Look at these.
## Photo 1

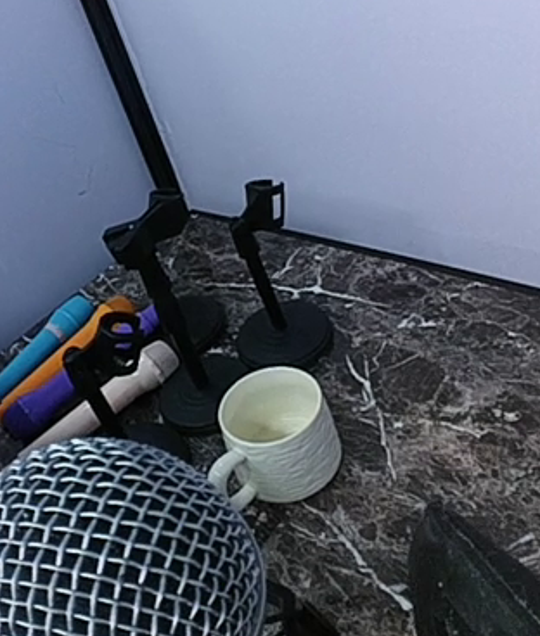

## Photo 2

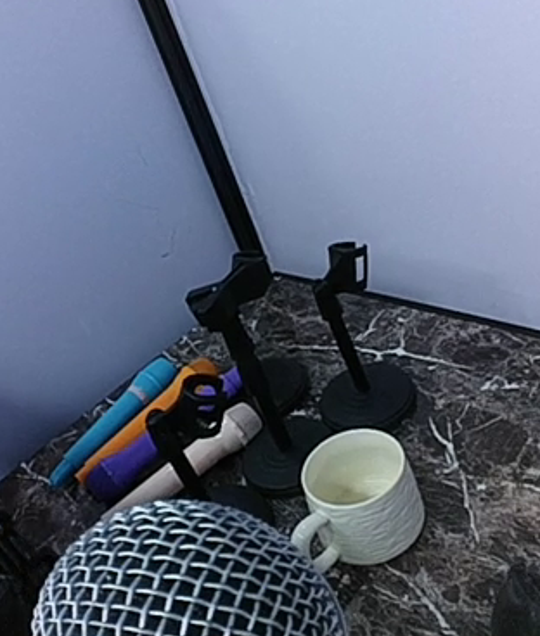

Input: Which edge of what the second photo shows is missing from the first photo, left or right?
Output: left
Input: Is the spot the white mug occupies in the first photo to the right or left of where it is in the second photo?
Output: left
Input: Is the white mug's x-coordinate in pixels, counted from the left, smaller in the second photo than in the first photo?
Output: no
